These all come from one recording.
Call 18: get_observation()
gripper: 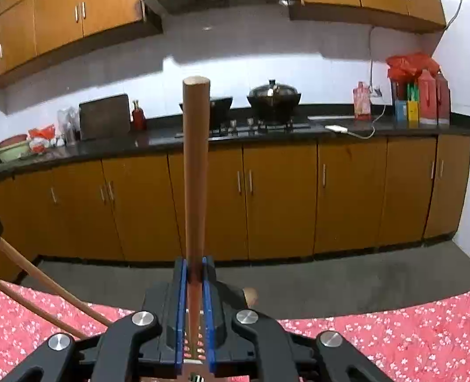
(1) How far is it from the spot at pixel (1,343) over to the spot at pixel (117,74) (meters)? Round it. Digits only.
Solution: 1.9
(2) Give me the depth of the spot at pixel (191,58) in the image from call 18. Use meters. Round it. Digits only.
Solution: 1.7
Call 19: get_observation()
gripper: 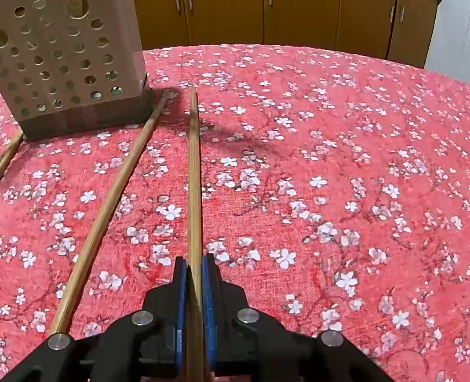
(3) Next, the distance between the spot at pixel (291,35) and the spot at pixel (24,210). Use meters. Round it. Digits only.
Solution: 1.4
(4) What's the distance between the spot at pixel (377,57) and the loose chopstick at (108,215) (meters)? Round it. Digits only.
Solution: 1.7
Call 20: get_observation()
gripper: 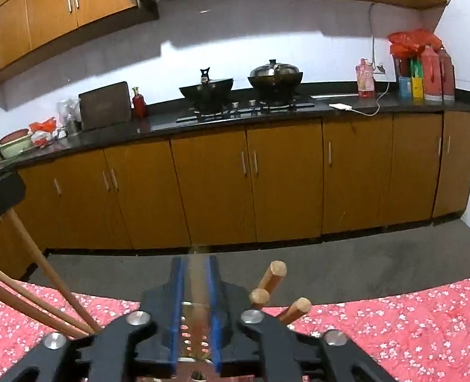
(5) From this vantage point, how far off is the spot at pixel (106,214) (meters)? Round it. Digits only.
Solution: 1.5
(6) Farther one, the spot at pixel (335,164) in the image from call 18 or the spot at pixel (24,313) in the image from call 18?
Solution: spot at pixel (335,164) in the image from call 18
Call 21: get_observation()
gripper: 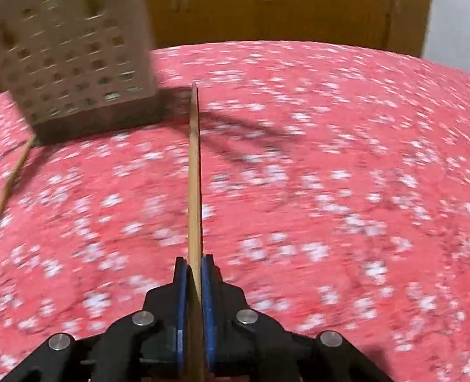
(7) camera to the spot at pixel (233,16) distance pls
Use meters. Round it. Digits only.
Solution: 1.1
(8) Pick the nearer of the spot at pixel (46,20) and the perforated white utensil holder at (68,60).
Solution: spot at pixel (46,20)
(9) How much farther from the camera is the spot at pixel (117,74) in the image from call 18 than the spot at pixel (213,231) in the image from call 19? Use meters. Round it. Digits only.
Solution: 1.6
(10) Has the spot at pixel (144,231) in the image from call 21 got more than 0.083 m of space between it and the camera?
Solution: yes
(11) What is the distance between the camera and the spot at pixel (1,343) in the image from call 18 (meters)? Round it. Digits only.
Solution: 0.3
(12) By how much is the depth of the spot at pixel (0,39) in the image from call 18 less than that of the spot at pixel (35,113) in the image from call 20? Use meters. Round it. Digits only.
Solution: 0.6
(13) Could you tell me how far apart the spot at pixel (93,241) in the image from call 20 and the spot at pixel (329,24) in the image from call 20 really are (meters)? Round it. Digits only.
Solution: 2.2
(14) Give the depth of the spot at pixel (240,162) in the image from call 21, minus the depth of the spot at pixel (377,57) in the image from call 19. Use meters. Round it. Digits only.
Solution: -1.2
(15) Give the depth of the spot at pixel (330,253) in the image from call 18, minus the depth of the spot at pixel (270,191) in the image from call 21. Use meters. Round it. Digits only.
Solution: 1.4
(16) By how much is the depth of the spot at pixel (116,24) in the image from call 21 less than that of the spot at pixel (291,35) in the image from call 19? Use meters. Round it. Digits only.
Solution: 1.1
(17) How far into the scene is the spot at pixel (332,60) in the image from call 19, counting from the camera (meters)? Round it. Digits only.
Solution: 0.3
